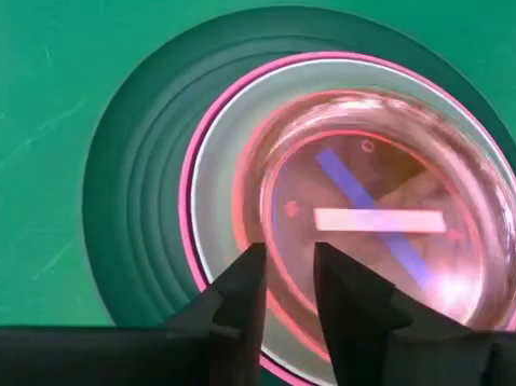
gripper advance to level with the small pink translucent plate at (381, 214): 82 mm
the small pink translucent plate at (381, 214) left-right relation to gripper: Right
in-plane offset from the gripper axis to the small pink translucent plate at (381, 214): Right 59 mm and down 21 mm
